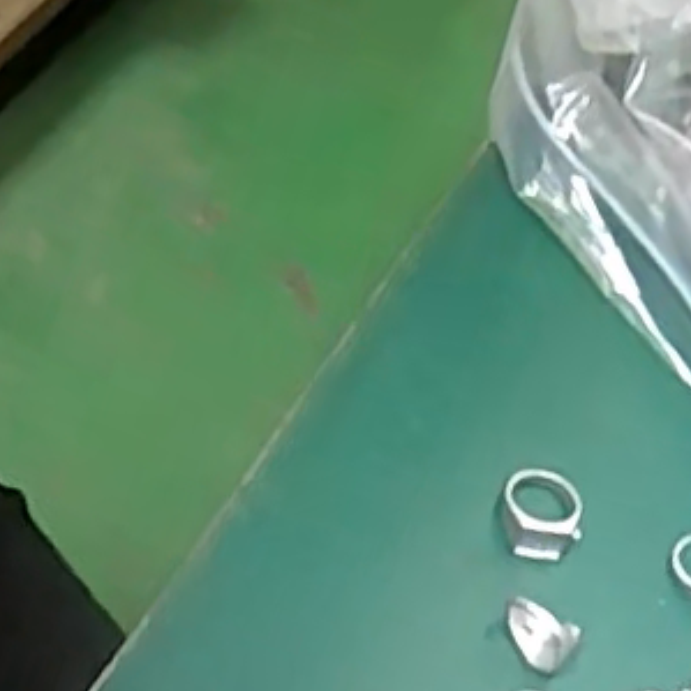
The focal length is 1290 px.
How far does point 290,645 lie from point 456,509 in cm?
6.3

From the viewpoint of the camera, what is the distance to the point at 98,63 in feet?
4.574

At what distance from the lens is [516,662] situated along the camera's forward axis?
34.6 cm

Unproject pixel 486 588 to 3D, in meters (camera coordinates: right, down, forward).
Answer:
(0.039, 0.068, 0.359)

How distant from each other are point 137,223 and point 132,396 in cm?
21.1

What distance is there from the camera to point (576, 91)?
426 millimetres

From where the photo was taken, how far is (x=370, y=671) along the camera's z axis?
34.4cm

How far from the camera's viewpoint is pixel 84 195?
130.1cm

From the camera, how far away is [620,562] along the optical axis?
0.366m

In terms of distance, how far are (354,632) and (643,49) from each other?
19.5cm

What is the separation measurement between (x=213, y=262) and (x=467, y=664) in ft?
3.150

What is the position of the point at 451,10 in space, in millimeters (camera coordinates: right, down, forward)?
(115, -365, 1422)

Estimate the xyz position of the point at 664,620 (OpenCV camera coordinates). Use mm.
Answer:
(88, 76, 358)

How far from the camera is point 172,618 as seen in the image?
34.4 cm

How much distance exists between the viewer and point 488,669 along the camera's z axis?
1.138ft

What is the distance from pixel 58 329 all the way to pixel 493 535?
0.890 meters

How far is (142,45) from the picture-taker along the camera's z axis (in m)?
1.407

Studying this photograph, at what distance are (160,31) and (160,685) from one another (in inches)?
46.38
